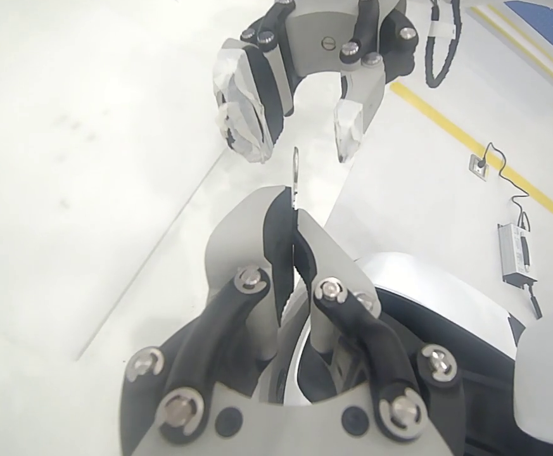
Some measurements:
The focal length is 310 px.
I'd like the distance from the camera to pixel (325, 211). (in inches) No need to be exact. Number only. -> 13
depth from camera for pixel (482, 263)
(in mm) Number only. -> 1260
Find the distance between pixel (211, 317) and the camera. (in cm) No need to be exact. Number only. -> 9
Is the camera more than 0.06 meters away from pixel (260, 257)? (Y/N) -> Y
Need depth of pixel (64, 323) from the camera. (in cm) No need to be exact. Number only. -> 22
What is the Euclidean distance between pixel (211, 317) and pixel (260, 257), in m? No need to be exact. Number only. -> 0.02
